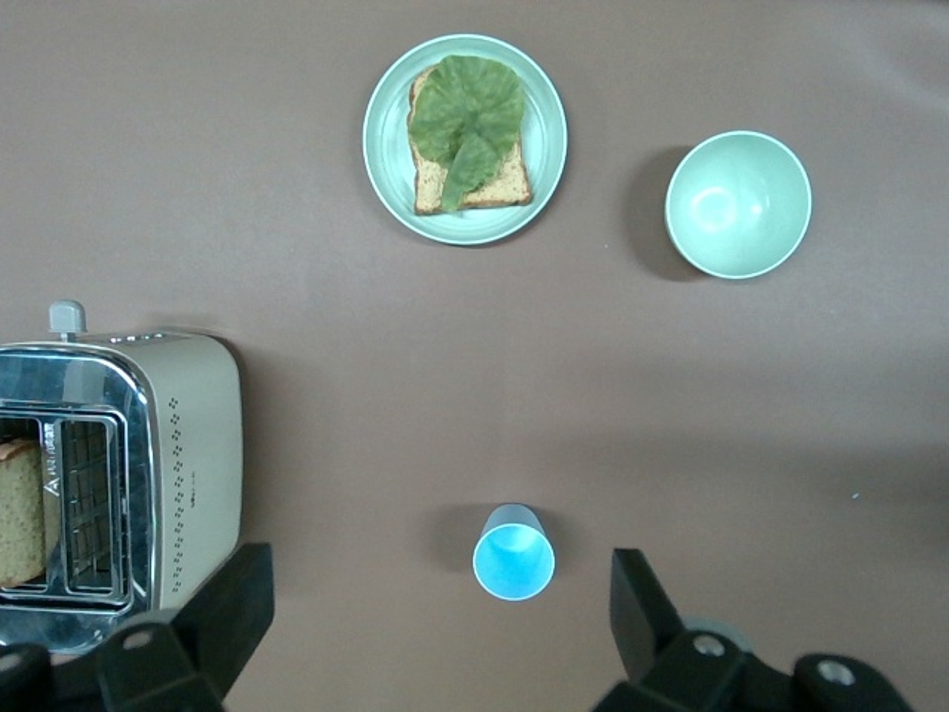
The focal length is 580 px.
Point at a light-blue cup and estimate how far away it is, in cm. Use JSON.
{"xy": [512, 556], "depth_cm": 59.9}
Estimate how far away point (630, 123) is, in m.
0.578
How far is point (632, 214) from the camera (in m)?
0.588
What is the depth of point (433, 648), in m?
0.646
